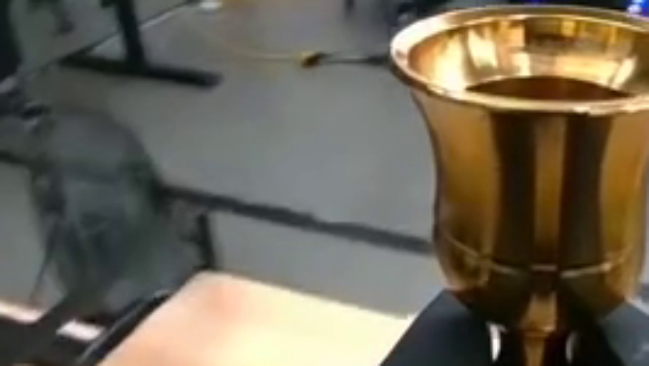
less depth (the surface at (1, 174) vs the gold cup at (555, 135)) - the gold cup at (555, 135)
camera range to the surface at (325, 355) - 0.30 m
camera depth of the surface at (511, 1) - 2.81 m
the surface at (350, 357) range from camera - 0.30 m
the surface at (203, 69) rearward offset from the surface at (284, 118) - 0.44 m
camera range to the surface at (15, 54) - 2.94 m
